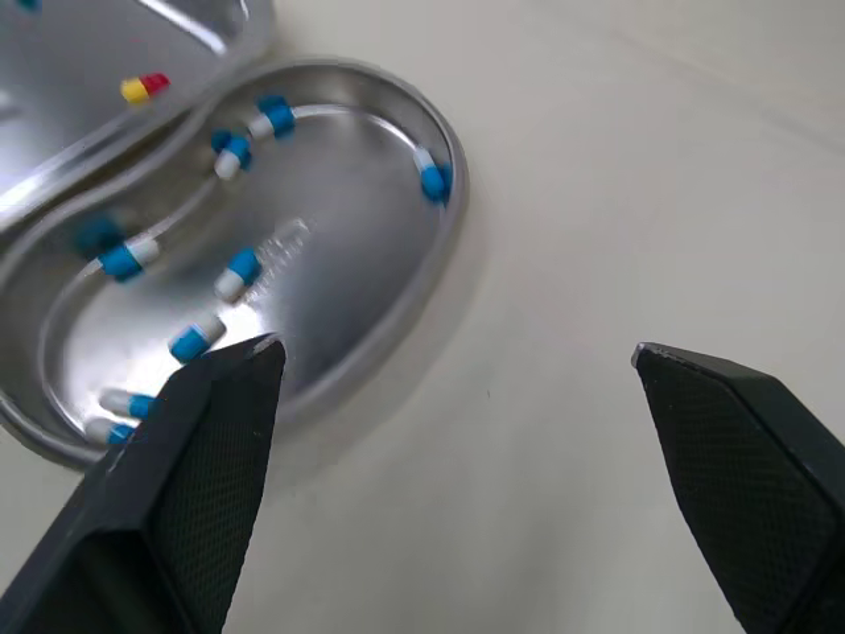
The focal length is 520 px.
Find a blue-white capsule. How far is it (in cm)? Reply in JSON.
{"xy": [242, 271], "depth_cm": 18.7}
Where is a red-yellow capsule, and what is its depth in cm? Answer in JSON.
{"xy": [136, 89], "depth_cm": 22.6}
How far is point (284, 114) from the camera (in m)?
0.219
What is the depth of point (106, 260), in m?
0.184
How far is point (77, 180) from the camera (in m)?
0.177
